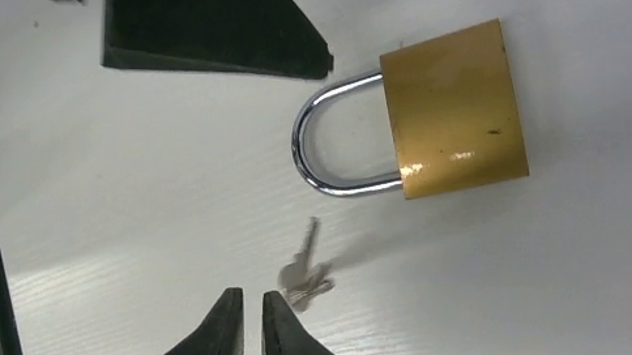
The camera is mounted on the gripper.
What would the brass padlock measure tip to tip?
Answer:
That's around 9.9cm.
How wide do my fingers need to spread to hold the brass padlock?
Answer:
6.4cm, roughly.
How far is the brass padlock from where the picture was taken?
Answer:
Estimated at 21.1cm.
